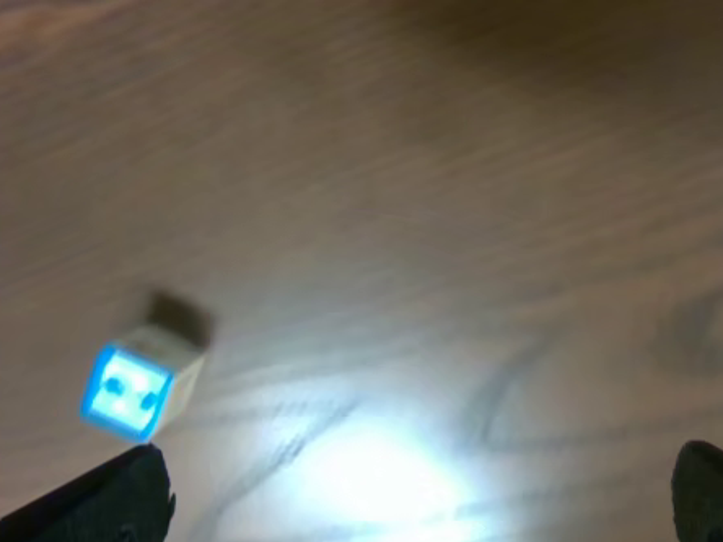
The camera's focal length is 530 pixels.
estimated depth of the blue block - 0.198m
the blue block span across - 0.030m
